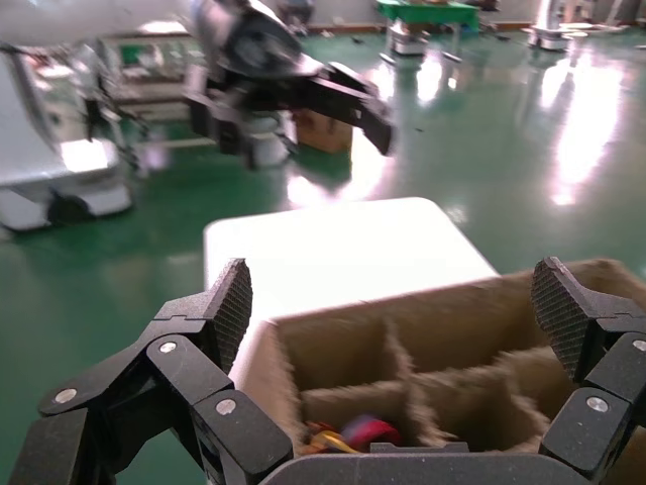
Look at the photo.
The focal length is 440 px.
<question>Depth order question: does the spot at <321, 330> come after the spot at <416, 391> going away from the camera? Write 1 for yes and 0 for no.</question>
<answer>1</answer>
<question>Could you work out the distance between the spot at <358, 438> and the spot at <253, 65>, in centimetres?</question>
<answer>31</answer>
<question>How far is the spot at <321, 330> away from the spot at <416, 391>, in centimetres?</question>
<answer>11</answer>
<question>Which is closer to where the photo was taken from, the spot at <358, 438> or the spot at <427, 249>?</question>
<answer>spot at <358, 438></answer>
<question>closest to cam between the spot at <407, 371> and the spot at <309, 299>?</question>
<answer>spot at <407, 371></answer>
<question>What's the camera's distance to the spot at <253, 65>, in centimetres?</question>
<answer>36</answer>
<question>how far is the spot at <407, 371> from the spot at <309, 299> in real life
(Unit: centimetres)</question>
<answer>46</answer>
